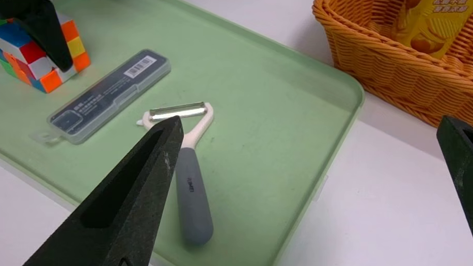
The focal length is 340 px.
Input: Is the multicoloured puzzle cube @ column 32, row 50 the wrong answer to 'which is more to the left in this image, the multicoloured puzzle cube @ column 32, row 50 or the peeler?'
Output: no
Input: Suppose the multicoloured puzzle cube @ column 32, row 50 gets packed so it sits right over the peeler. In the photo, does the multicoloured puzzle cube @ column 32, row 50 move right or left?
Output: right
